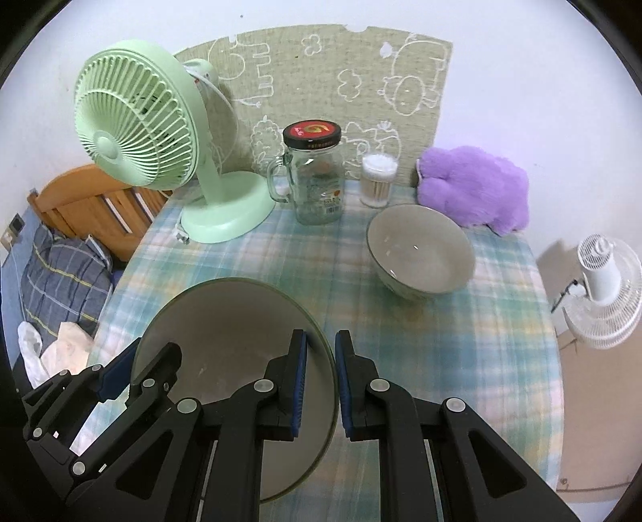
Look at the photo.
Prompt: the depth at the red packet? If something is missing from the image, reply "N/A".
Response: N/A

